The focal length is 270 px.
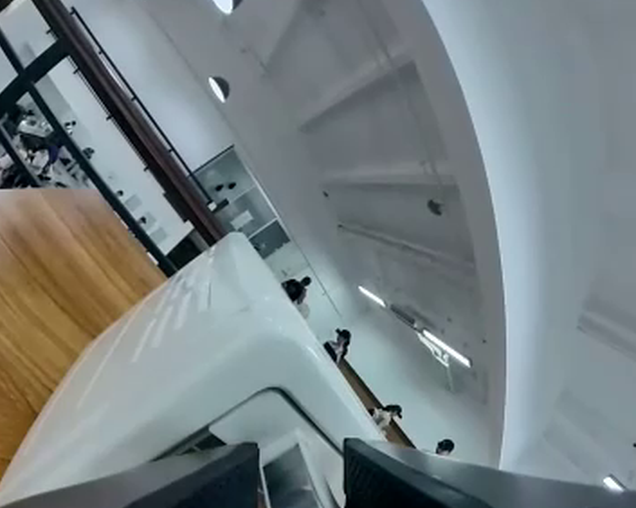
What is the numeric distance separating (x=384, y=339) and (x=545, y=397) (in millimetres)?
3458

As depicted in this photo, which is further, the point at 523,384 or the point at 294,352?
the point at 523,384

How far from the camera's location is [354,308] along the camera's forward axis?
6.391m

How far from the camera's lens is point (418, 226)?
432.9 centimetres

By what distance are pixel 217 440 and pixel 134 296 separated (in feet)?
1.838

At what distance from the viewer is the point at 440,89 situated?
1.195 meters

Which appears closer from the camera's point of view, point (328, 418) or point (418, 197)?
point (328, 418)

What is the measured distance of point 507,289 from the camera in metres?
1.592

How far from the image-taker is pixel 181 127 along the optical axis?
4881mm

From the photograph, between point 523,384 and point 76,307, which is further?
point 523,384

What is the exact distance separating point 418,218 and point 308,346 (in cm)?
448.5

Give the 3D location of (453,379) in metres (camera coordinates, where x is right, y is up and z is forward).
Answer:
(2.718, -2.364, 4.718)

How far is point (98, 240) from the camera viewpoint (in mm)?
515

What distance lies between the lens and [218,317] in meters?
0.103

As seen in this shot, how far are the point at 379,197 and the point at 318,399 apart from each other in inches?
196.23

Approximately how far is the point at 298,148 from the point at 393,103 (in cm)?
268.1

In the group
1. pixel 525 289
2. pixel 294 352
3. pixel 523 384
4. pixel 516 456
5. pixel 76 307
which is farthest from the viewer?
pixel 516 456

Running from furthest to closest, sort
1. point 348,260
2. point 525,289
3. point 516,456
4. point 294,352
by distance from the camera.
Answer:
point 348,260 > point 516,456 > point 525,289 > point 294,352

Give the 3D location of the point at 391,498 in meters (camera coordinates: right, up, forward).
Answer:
(0.023, -0.068, 0.057)

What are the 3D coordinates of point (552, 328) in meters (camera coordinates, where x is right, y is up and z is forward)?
(2.314, -0.621, 2.174)

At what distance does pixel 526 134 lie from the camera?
135.4cm

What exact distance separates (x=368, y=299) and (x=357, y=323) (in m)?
0.630

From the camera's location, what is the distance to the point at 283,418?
8.9 cm
